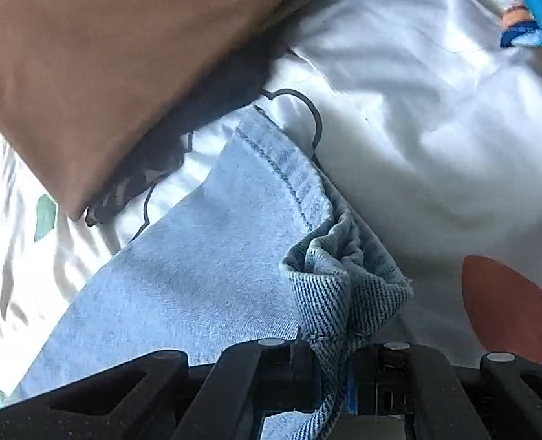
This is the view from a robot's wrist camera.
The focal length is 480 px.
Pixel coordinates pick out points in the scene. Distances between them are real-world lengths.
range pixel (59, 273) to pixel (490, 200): 341 millimeters
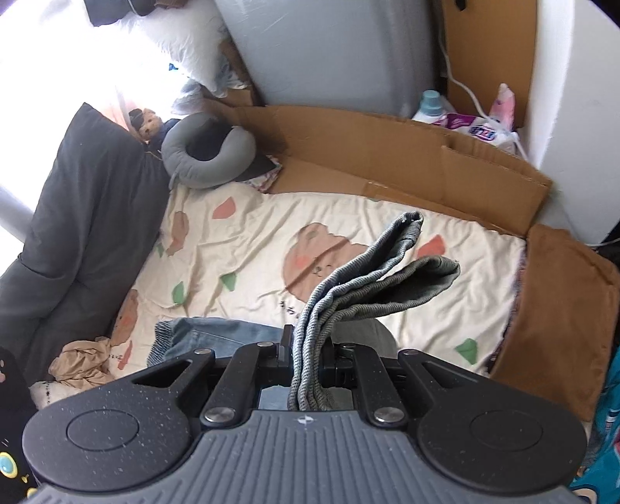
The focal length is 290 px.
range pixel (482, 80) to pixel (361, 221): 536 millimeters
